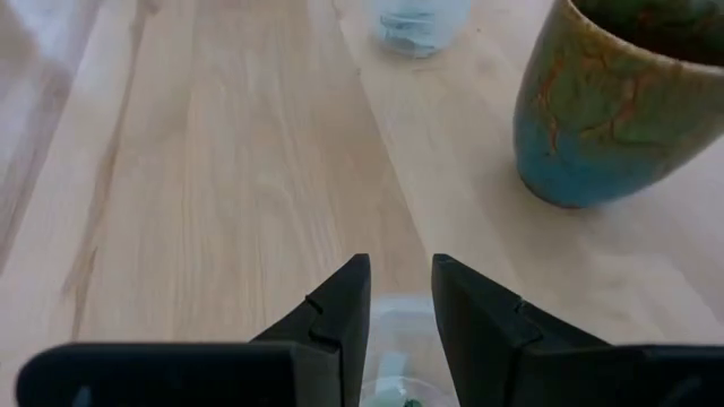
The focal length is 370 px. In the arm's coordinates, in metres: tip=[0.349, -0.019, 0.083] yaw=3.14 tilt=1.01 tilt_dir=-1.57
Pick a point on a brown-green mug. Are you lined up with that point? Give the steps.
Brown-green mug: pixel (619, 107)
Spot straight below the gripper: (385, 355)
Gap right in the image ≈ 0.099 m
Gap up in the image ≈ 0.078 m
Image right, in the arm's axes = (cos(yaw), sin(yaw)) = (cos(3.14), sin(3.14)) = (-1.000, 0.002)
Image up, in the arm's axes = (-sin(yaw), cos(yaw)) = (-0.002, -1.000)
Move = gap right × image right + gap up × image up = 0.099 × (-1.000, 0.002) + 0.078 × (-0.002, -1.000) = (-0.099, -0.078) m
Target = tip + move = (0.349, -0.019) + (-0.099, -0.078) = (0.250, -0.097) m
Distance to move = √((-0.099)² + (-0.078)²) = 0.126 m
Lined up (within 0.02 m)? 0.126 ≥ 0.02, so no
